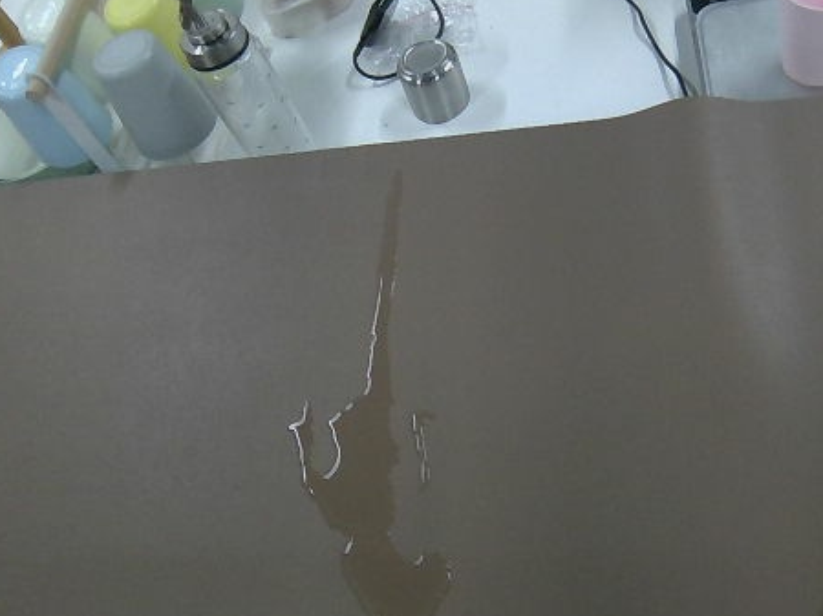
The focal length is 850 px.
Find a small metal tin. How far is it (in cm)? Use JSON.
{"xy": [434, 83], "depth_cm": 75.2}
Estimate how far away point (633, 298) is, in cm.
53.6
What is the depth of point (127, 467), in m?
0.559
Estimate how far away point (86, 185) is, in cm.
69.5
